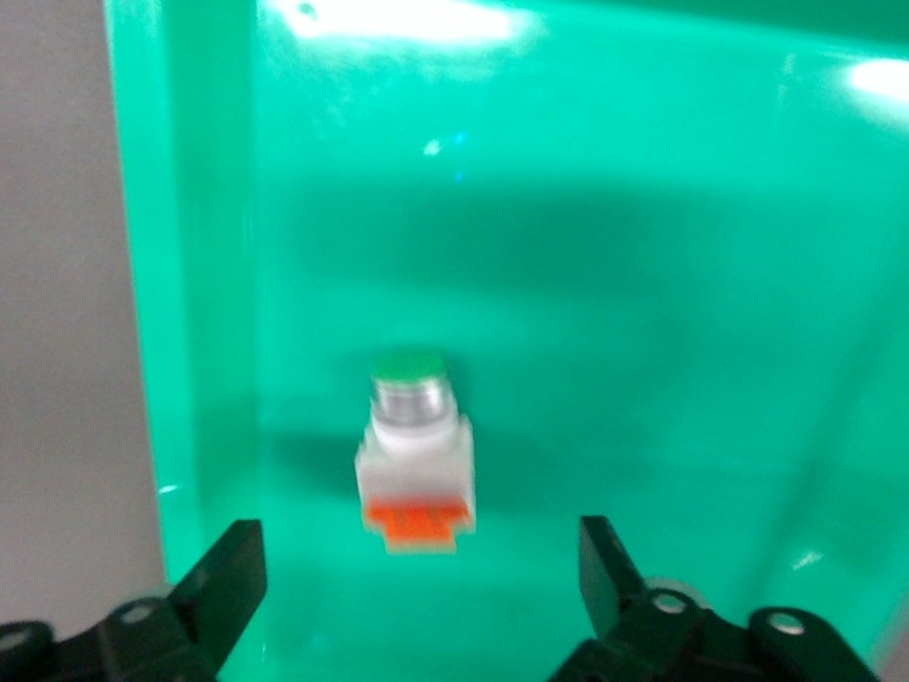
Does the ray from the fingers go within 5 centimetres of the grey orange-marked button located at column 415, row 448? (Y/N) Y.
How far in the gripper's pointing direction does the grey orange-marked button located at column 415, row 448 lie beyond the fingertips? Roughly 0.6 inches.
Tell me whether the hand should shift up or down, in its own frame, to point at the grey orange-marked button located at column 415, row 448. Up.
